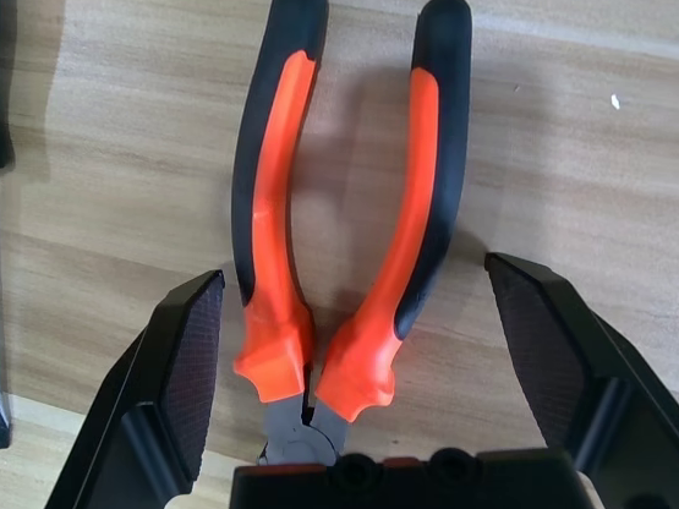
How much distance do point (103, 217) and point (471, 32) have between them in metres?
0.115

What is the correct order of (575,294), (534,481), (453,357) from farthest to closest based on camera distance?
(453,357) > (575,294) > (534,481)

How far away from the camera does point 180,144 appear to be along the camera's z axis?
0.450 feet

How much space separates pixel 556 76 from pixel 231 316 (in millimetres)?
110

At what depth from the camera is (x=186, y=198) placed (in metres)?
0.140

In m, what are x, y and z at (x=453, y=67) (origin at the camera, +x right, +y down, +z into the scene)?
(0.025, -0.042, 0.108)

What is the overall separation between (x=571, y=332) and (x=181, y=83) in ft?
0.381

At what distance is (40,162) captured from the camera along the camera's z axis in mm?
145

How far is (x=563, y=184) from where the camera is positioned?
12.4cm

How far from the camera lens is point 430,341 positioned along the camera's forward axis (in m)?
0.138

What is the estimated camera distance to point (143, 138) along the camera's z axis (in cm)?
13.9

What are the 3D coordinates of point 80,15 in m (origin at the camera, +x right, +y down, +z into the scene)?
(-0.075, -0.069, 0.135)

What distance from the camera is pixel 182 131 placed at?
0.448ft

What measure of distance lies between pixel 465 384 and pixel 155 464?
0.288 feet

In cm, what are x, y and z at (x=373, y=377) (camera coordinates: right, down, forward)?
(0.9, 3.1, 12.2)

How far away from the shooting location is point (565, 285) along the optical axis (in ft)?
0.337

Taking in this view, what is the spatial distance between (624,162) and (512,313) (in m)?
0.048

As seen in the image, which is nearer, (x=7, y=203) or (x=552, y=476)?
(x=552, y=476)

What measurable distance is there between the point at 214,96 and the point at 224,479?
0.122m

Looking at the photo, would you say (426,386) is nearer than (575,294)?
No

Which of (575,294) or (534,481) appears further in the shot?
(575,294)

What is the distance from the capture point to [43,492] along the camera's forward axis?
6.64 inches

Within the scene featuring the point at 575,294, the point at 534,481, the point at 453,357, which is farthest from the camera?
the point at 453,357
